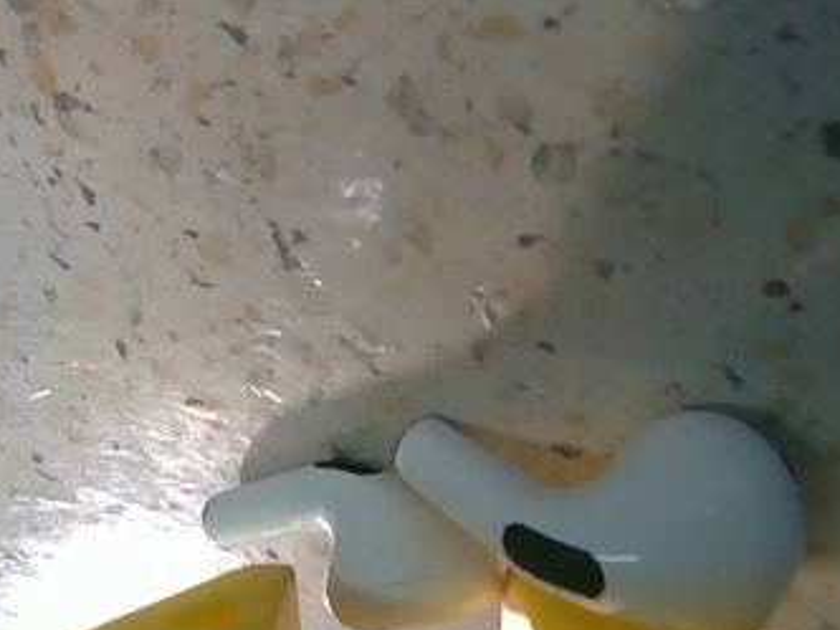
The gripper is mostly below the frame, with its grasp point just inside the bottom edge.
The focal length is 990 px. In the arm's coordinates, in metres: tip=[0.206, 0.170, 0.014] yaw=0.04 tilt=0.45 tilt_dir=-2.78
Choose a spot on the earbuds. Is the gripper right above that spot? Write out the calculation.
Earbuds: pixel (598, 530)
Going straight down, the gripper lands at: (400, 615)
Error right in the picture ≈ 0.017 m
Error up in the picture ≈ 0.022 m
Picture right, in the arm's axes = (cos(yaw), sin(yaw)) = (cos(0.04), sin(0.04)) = (0.999, 0.040)
Picture up, in the arm's axes = (-sin(yaw), cos(yaw)) = (-0.040, 0.999)
Move = error right * picture right + error up * picture up = 0.017 * (0.999, 0.040) + 0.022 * (-0.040, 0.999) = (0.016, 0.023) m
Goal = tip + move = (0.206, 0.170) + (0.016, 0.023) = (0.222, 0.193) m
Distance to move = sqrt(0.016^2 + 0.023^2) = 0.028 m
Lined up (within 0.02 m)? 0.028 >= 0.02, so no
